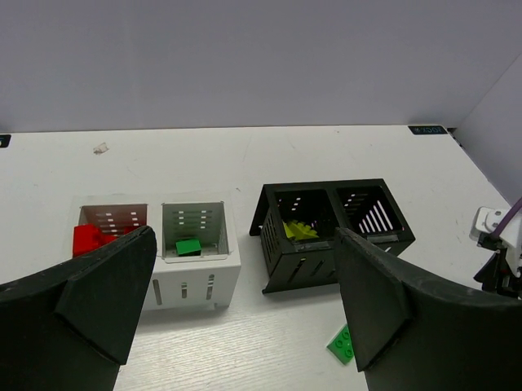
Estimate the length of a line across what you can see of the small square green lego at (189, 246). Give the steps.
Real size ≈ 3.3 cm
Edges: (176, 248), (201, 246)
Size in pixels = √((201 - 176)² + (248 - 246)²) = 25 px
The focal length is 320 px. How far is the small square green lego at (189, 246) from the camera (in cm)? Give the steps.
Depth = focal length · real size / size in pixels = 320 · 3.3 / 25 = 42.2 cm
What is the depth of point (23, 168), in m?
0.538
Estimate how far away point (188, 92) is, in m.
0.599
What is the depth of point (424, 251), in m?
0.575
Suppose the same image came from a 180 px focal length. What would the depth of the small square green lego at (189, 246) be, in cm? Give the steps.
Depth = focal length · real size / size in pixels = 180 · 3.3 / 25 = 23.8 cm
